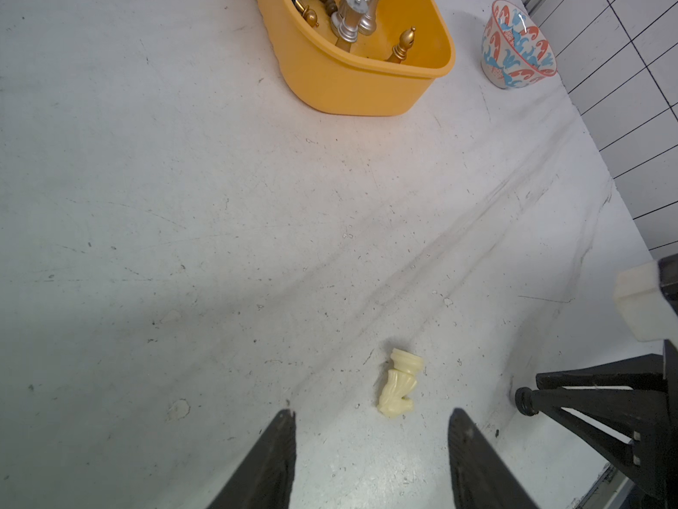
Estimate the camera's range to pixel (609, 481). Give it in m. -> 0.253m
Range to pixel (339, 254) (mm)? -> 224mm
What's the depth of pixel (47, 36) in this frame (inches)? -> 7.8in
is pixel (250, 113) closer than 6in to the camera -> nope
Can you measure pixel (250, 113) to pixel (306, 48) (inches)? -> 2.4in
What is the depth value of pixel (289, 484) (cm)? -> 9.0cm
